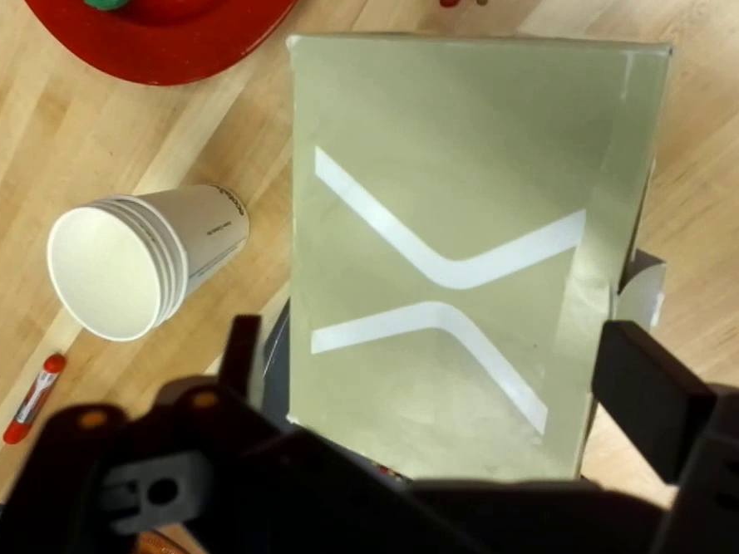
Which of point (x=188, y=390) and point (x=135, y=61) is at the greater distance from the camera?
a: point (x=188, y=390)
b: point (x=135, y=61)
b

Distance from point (x=427, y=517) to point (x=135, y=61)?
a: 15.2 inches
b: 25.6 inches
a

What distance separates point (x=716, y=424) from point (x=188, y=390)?
a: 3.7 inches
b: 2.6 inches
c: 5.3 inches
a

What depth would a depth sensor at the camera report for point (x=427, y=517)?
a: 3.1 inches
b: 2.0 inches
a

From the camera's point of view, is point (x=175, y=89) or point (x=716, y=424) farther away?
a: point (x=175, y=89)
b: point (x=716, y=424)
a

Relative to the camera, is point (x=711, y=297) nearer than point (x=270, y=350)?
a: No
b: Yes
b

If I drew a straight line from point (x=270, y=350) to point (x=175, y=89), how long would it be?
a: 11.9 inches
b: 7.8 inches
b

